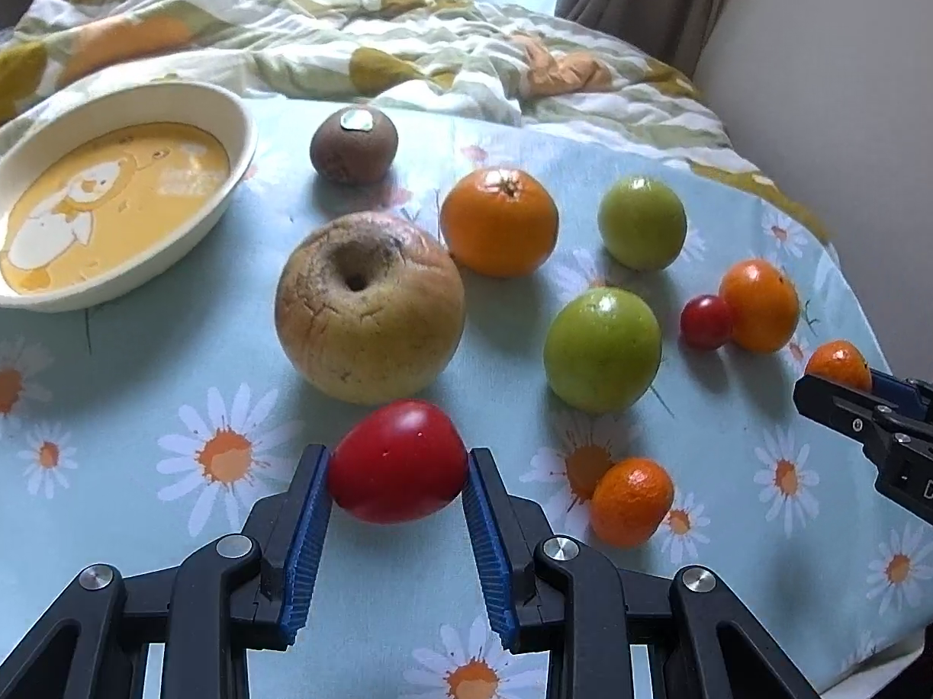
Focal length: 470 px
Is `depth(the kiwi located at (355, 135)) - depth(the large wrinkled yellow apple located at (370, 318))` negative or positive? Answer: positive
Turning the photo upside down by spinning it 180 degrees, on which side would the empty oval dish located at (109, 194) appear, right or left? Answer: right
